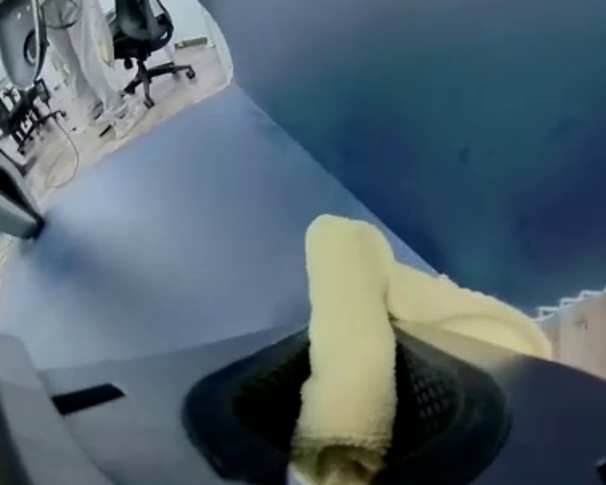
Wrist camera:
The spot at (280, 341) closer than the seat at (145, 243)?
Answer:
Yes
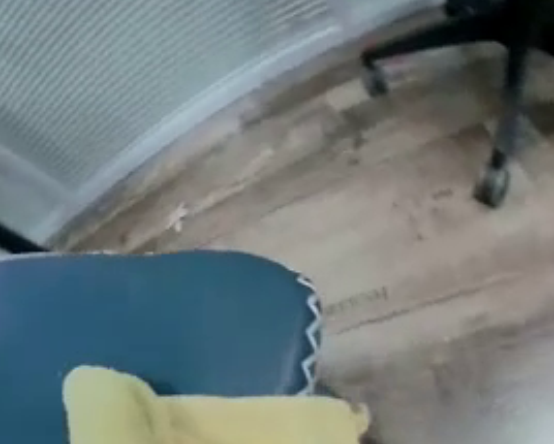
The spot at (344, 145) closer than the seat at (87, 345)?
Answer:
No
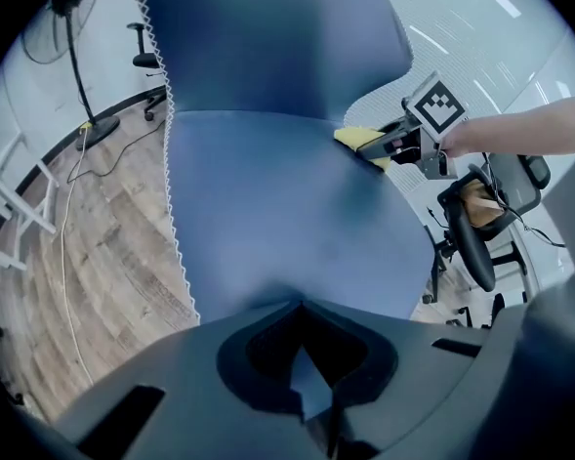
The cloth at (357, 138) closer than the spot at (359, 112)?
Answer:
Yes
